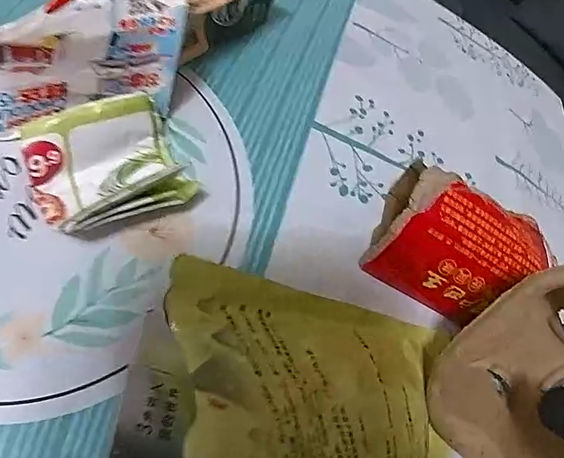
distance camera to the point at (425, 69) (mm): 325
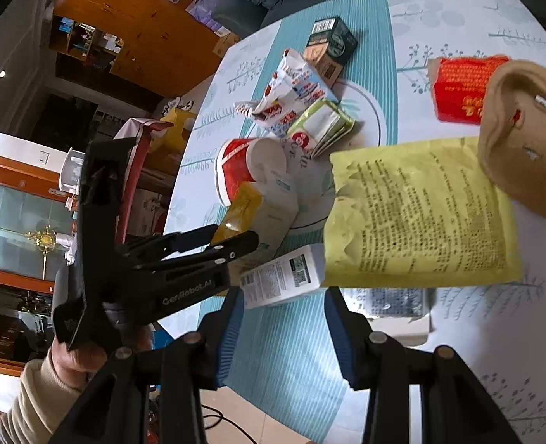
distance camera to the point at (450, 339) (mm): 123
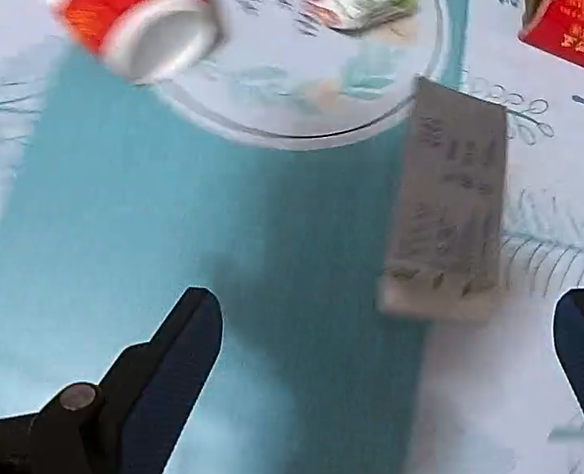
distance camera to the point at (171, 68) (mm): 254
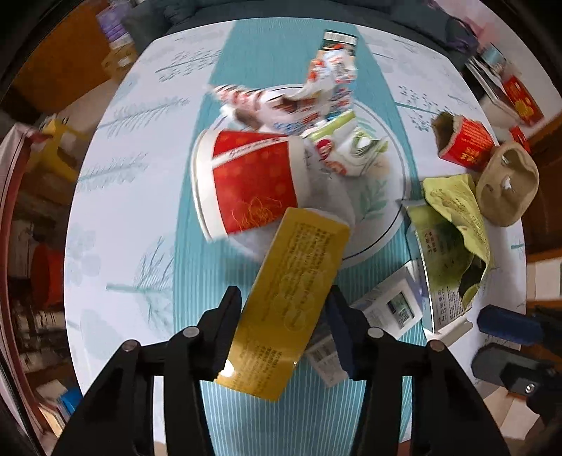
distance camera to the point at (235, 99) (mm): 149
